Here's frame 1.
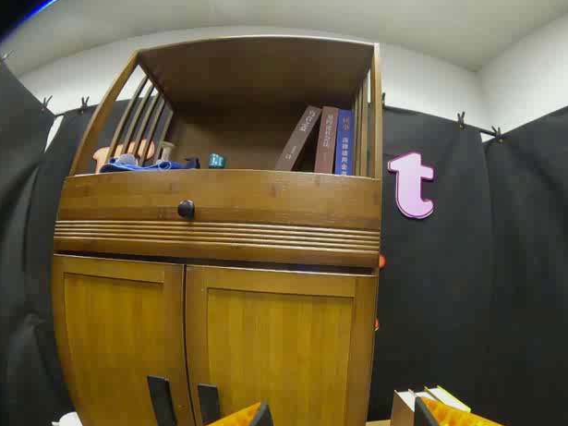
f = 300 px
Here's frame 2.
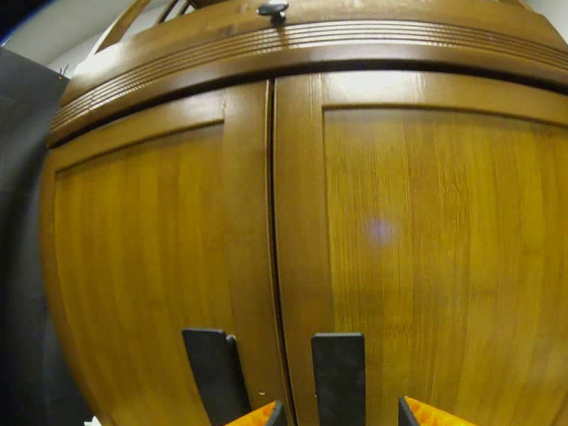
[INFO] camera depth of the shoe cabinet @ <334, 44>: 182mm
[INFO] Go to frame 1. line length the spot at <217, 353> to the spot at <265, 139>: 727mm
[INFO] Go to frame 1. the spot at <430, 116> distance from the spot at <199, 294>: 1297mm
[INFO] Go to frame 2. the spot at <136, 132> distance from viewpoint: 215mm
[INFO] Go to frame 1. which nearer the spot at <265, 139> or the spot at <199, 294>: the spot at <199, 294>
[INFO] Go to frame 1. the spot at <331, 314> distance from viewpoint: 381mm
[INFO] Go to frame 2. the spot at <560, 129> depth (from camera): 139mm
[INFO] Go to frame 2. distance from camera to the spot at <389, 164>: 169mm
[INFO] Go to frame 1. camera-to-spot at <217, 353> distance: 370mm
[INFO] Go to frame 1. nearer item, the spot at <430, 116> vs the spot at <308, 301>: the spot at <308, 301>
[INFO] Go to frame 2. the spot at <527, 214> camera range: 146mm
